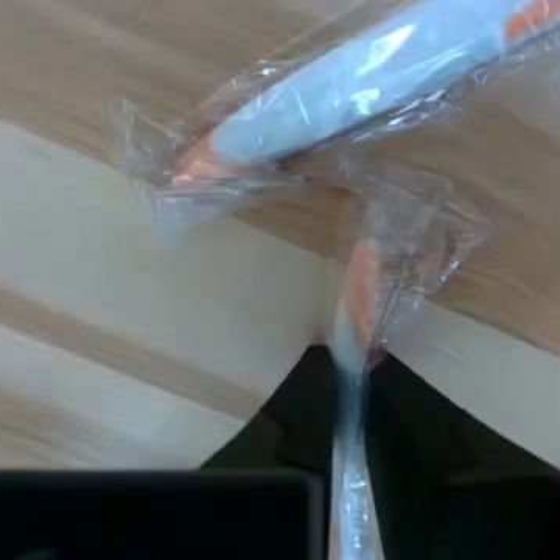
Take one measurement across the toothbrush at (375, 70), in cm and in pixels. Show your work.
Actual span ≈ 1.2 cm
Endpoints: (358, 34), (394, 108)
Span in pixels = √((394 - 358)² + (108 - 34)²) = 82 px
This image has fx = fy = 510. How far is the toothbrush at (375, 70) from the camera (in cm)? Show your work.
Depth = focal length × actual span / span in pixels = 510 × 1.2 / 82 = 7.5 cm
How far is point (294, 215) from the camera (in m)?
0.086
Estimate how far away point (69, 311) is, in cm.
9.1
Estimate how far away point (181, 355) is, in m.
0.094
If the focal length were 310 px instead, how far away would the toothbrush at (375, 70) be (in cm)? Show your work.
Depth = focal length × actual span / span in pixels = 310 × 1.2 / 82 = 4.5 cm
